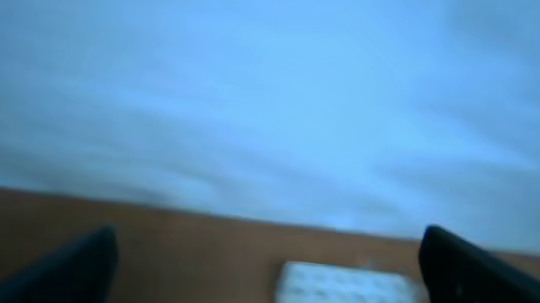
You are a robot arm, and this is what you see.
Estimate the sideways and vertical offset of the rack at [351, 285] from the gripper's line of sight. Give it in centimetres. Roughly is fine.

11 centimetres to the right and 31 centimetres down should do it.

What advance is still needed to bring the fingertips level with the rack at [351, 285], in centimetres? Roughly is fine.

23 centimetres along the approach axis.

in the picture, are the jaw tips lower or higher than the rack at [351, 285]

The jaw tips are higher in the picture.

